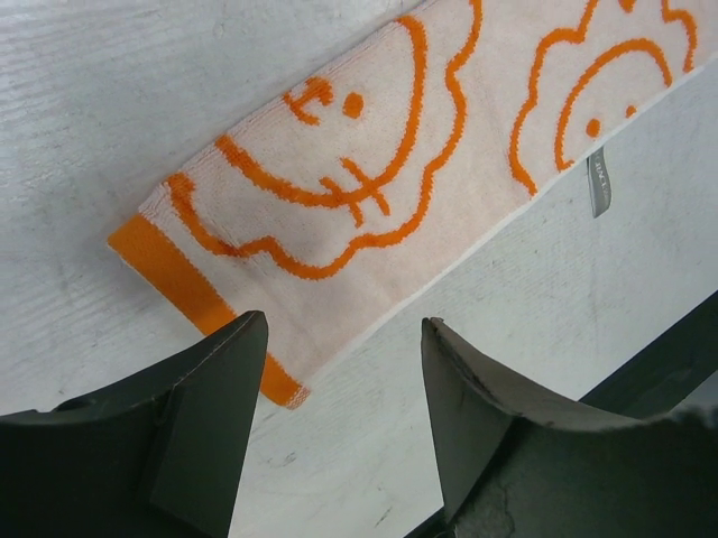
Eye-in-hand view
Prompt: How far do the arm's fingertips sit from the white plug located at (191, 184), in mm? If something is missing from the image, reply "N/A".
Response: N/A

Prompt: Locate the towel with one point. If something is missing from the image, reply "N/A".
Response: (370, 147)

